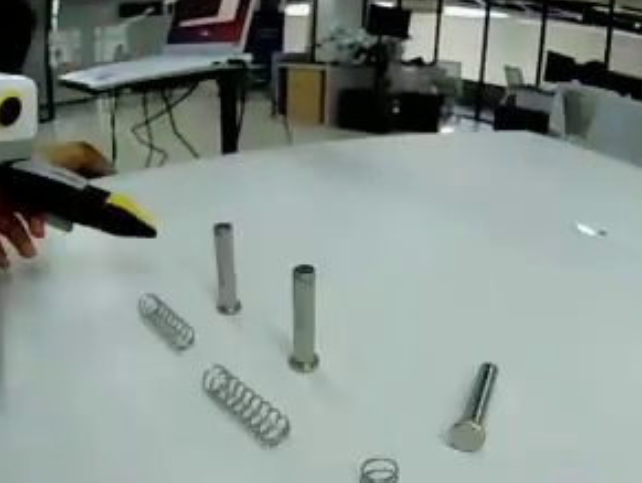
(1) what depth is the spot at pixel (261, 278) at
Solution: 37.5 cm
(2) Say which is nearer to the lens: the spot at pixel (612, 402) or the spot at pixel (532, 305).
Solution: The spot at pixel (612, 402)
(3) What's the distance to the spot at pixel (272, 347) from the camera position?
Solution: 29.1 cm
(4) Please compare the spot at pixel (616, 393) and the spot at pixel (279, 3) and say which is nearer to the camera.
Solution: The spot at pixel (616, 393)
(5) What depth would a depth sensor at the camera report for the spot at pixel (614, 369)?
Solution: 26.1 cm
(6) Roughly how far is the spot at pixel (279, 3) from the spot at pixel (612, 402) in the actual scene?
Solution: 605.1 cm
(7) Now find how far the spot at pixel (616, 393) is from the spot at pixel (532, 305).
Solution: 10.8 cm
